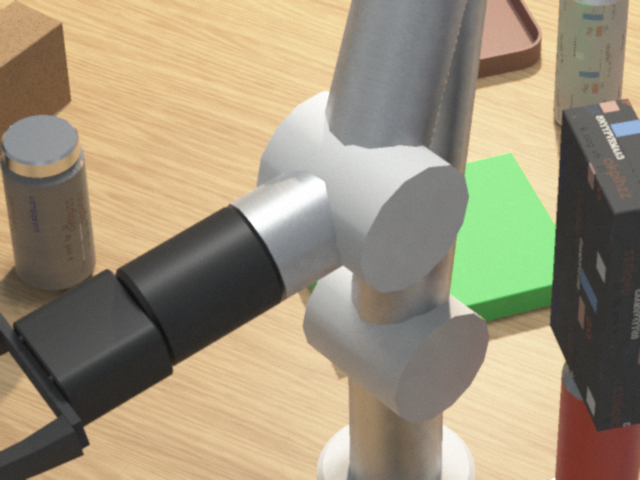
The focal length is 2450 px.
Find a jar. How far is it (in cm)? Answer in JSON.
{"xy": [47, 202], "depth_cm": 174.3}
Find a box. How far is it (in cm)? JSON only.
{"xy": [599, 259], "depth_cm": 139.0}
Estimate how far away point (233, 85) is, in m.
1.983
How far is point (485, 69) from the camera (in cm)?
197.8
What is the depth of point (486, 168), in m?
1.868
